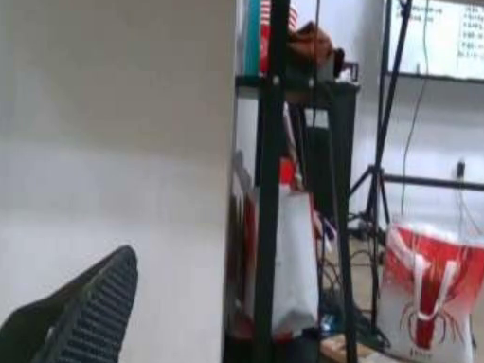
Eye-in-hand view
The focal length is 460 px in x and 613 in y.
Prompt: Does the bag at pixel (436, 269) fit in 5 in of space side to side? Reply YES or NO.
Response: NO

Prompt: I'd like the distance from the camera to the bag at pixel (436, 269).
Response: Its depth is about 130.6 cm.

